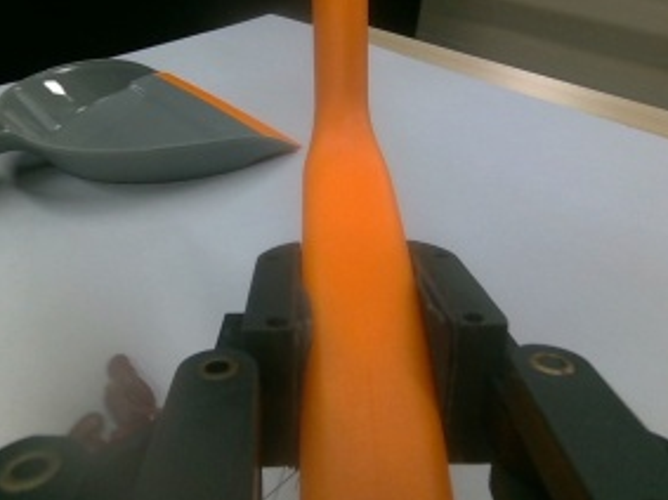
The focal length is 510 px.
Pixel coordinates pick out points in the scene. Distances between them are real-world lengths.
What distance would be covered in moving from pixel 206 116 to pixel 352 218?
29.4 centimetres

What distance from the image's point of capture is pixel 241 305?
0.220 meters

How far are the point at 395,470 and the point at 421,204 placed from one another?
223mm

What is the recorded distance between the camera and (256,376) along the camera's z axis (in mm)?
69

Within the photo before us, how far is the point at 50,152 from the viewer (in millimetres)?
274

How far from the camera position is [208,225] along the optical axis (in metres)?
0.265

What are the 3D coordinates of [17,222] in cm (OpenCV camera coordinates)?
(-17.1, -1.5, 26.6)

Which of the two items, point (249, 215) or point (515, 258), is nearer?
point (515, 258)

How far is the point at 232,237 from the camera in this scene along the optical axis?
25.8 centimetres

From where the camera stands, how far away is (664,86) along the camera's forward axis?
1.248m

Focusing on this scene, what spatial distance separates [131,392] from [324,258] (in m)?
0.128

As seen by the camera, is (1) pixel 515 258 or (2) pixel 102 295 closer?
(2) pixel 102 295

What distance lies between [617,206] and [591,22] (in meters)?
1.237

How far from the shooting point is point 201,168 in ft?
0.972

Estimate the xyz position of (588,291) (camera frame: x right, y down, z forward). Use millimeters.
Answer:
(111, 18, 229)

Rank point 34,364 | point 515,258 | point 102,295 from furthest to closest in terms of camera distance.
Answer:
1. point 515,258
2. point 102,295
3. point 34,364

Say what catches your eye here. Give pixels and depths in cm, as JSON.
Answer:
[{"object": "brush", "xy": [362, 314], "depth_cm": 8.5}]

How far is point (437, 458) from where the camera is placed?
0.237 feet
